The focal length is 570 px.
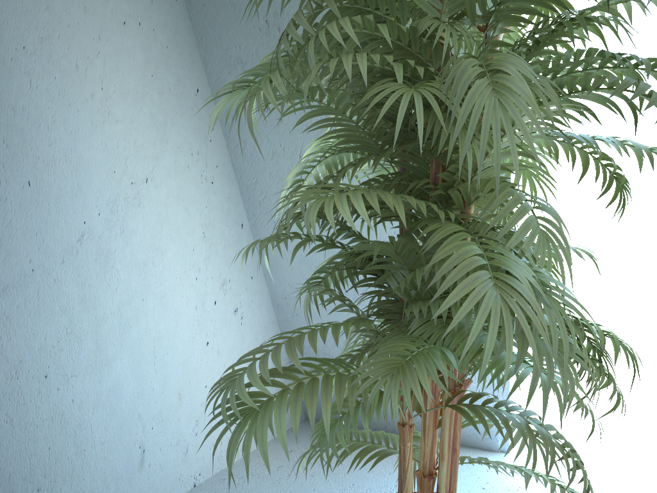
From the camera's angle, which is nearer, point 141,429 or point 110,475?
point 110,475

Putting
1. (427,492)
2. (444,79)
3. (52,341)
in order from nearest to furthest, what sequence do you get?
(444,79)
(427,492)
(52,341)

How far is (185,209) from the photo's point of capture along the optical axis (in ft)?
6.89

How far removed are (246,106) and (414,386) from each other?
1649 millimetres

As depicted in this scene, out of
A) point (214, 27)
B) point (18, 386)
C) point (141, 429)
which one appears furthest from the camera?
point (214, 27)

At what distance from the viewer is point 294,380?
907mm

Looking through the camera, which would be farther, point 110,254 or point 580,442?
point 580,442

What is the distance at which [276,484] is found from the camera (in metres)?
2.31

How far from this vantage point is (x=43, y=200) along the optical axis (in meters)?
1.51

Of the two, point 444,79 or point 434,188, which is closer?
point 444,79

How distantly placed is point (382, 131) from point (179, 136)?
1.13 meters

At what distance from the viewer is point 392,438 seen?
4.10 ft

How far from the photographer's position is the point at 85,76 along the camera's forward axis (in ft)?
5.33

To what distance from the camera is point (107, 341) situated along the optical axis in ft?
5.76

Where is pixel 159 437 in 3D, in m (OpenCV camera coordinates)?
(-0.60, 0.68, 2.02)

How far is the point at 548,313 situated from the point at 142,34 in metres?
1.61

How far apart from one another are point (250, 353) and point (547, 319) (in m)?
0.45

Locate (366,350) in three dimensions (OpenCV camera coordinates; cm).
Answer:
(8, 21, 115)

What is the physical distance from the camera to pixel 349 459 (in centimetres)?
264

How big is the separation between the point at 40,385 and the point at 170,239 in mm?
671

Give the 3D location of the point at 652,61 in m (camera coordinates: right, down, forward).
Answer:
(0.54, -0.31, 0.96)

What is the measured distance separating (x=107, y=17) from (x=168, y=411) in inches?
52.4

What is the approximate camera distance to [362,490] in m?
2.30
